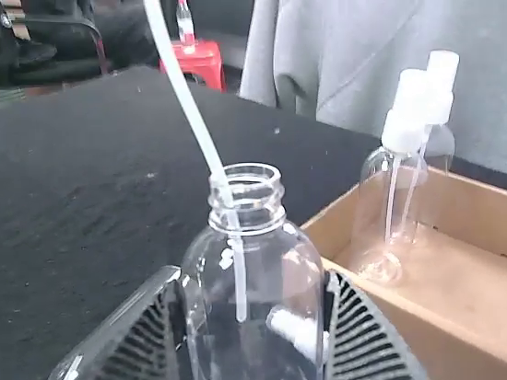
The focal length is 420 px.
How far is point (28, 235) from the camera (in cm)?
35.9
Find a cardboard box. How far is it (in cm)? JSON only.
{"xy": [480, 307], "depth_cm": 28.7}
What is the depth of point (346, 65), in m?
0.62
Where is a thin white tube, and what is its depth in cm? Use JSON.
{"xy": [239, 280], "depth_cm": 11.1}
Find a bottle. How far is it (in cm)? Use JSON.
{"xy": [257, 363], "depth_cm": 11.9}
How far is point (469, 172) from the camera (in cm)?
42.8
